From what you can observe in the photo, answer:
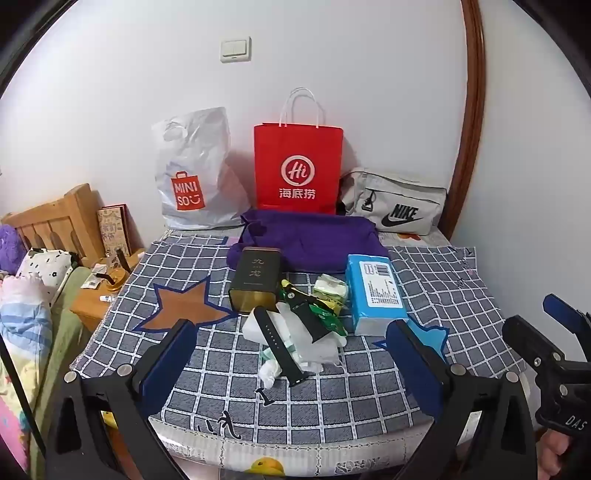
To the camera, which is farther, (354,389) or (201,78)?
(201,78)

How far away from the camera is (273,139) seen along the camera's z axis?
0.515 metres

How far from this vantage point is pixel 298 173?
570mm

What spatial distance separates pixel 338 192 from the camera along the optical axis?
2.172 ft

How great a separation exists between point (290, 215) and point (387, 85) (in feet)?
1.722

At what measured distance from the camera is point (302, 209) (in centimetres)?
63.1

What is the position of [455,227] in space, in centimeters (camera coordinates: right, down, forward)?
(65.9, -11.9, 73.8)

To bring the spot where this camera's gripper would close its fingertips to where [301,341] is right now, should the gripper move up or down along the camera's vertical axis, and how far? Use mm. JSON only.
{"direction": "down", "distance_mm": 79}

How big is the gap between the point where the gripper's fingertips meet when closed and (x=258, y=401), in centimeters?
21.7

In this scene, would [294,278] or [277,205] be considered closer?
[294,278]

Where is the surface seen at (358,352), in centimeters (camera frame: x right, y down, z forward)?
(10.7, 15.4, 33.2)

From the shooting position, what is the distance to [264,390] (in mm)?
281

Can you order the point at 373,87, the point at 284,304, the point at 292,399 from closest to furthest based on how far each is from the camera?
the point at 292,399, the point at 284,304, the point at 373,87

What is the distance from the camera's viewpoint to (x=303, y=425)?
23.9 cm

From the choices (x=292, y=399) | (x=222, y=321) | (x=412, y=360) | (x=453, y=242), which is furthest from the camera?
(x=453, y=242)

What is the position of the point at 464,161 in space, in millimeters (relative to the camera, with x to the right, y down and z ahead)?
(627, -347, 595)

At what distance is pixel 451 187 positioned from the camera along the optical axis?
27.21 inches

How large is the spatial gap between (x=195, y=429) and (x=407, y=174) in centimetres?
80.5

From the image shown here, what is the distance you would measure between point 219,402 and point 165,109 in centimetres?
78.2

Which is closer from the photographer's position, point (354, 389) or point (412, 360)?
point (412, 360)

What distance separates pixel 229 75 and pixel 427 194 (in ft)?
2.290

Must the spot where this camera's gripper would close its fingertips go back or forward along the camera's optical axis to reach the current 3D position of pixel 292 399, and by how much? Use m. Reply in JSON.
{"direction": "forward", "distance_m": 0.141}

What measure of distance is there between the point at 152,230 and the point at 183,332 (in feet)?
2.873

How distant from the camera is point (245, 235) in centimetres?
52.7

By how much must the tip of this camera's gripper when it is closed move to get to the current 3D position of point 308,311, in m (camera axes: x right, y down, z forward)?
(0.025, 0.045, 0.193)

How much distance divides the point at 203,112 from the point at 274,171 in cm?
24.5

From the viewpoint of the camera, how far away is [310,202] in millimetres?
618
